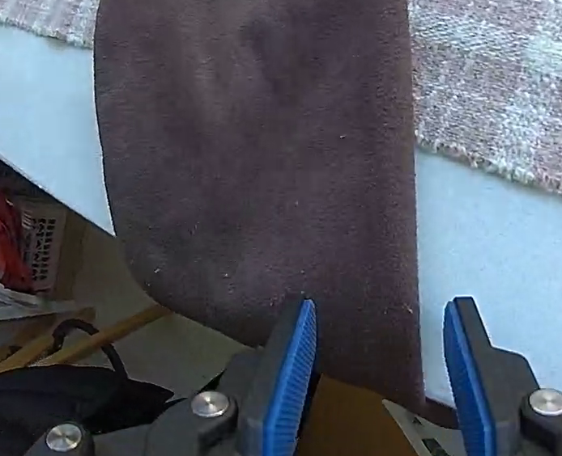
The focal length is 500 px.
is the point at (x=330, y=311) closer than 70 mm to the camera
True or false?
false
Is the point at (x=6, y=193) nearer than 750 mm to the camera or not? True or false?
false
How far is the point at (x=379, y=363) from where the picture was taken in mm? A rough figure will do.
137 mm
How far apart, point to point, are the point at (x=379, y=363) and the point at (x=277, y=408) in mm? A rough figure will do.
61 mm
